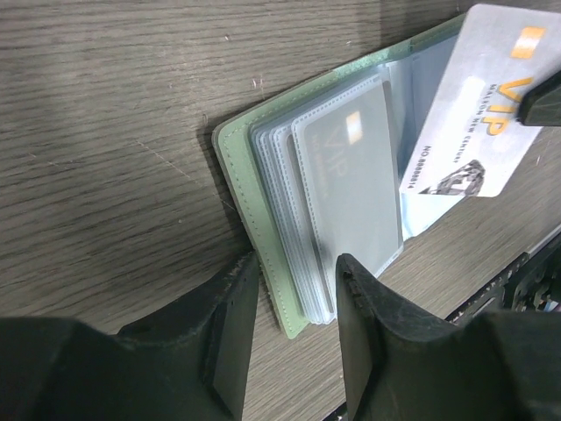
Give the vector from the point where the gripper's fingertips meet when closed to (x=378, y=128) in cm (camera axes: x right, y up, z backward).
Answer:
(3.4, 5.2, -0.3)

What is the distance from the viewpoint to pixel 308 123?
129 mm

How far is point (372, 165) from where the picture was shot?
157mm

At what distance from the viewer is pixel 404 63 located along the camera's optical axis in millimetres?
162

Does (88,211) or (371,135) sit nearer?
(88,211)

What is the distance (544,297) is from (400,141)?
338 millimetres

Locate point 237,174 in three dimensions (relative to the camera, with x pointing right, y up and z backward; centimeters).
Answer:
(-1.5, 1.2, -13.0)

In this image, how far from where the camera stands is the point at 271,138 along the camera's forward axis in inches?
4.86

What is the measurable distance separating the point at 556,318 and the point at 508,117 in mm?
147

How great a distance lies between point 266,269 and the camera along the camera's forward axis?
0.15 m

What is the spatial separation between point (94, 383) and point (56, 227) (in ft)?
0.27

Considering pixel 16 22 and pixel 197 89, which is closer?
pixel 16 22

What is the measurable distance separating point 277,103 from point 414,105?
77 mm

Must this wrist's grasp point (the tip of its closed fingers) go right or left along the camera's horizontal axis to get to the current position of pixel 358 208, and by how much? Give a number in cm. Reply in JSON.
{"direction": "right", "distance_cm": 2.7}

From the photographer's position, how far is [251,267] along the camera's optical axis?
13.1cm

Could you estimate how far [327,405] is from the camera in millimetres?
222

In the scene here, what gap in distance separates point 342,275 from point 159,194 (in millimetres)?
63

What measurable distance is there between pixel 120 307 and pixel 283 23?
109 mm

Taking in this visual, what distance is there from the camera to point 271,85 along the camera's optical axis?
0.438 ft

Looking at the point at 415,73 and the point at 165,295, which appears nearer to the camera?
the point at 165,295

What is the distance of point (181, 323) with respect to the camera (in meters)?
0.08

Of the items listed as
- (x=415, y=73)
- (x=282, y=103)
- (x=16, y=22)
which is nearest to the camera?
(x=16, y=22)

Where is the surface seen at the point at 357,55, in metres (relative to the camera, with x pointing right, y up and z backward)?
(0.031, 0.063, -0.152)

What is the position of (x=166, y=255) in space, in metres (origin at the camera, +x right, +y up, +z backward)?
(-0.038, -0.015, -0.130)

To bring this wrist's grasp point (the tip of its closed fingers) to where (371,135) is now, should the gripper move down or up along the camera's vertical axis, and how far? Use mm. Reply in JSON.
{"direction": "up", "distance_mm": 49}

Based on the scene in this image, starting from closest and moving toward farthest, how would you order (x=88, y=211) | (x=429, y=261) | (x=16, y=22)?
(x=16, y=22) → (x=88, y=211) → (x=429, y=261)

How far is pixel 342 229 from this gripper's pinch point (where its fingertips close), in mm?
24
